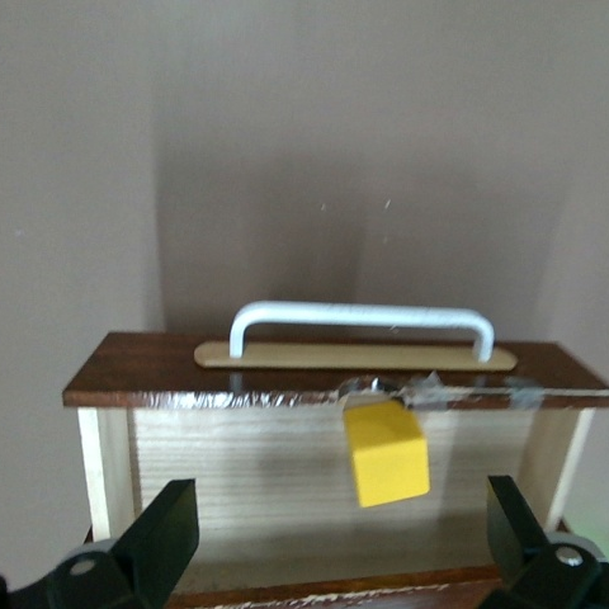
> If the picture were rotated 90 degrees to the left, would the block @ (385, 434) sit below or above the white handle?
above
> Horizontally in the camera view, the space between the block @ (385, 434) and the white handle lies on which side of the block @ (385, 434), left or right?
left
